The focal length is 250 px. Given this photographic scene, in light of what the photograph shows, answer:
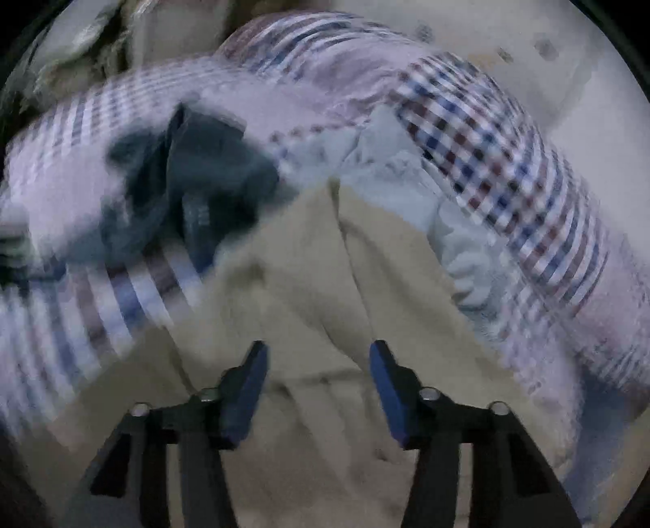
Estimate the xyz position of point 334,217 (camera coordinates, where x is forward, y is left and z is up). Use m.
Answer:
(0.226, -0.012, 0.059)

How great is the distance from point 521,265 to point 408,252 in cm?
39.7

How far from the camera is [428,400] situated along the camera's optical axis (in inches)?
2.74

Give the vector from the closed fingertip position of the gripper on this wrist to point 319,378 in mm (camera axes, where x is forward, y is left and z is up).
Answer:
(57, 2, -39)

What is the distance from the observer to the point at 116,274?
0.208m

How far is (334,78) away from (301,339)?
0.574 m

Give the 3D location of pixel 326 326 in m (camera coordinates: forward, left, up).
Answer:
(0.197, -0.005, -0.036)

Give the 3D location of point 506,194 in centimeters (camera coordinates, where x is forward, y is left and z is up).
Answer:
(38.0, -37.6, 17.6)

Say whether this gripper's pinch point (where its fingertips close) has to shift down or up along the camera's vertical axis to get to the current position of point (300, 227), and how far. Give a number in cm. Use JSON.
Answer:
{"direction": "up", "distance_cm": 8.5}

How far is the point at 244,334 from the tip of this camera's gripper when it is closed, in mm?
82

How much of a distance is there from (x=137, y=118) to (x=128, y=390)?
49.1 cm

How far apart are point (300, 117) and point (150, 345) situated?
0.474 meters

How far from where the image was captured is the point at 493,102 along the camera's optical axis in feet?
1.216

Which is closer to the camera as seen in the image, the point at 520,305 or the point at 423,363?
the point at 423,363

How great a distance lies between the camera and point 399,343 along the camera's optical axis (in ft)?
0.683

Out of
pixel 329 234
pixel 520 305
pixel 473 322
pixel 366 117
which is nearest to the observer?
pixel 329 234

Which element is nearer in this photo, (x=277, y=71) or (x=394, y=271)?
(x=394, y=271)

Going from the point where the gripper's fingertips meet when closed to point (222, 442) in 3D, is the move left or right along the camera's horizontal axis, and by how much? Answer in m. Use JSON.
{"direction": "left", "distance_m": 0.030}

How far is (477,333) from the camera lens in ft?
0.929

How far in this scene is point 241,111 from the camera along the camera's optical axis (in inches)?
15.44

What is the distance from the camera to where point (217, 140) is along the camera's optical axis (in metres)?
0.202

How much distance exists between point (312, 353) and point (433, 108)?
1.648 ft

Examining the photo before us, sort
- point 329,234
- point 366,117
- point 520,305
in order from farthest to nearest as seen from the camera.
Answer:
point 366,117, point 520,305, point 329,234

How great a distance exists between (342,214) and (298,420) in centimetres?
18.5

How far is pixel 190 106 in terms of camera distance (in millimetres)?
169

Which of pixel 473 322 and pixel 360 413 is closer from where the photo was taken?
pixel 360 413

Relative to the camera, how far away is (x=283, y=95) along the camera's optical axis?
45.9 cm
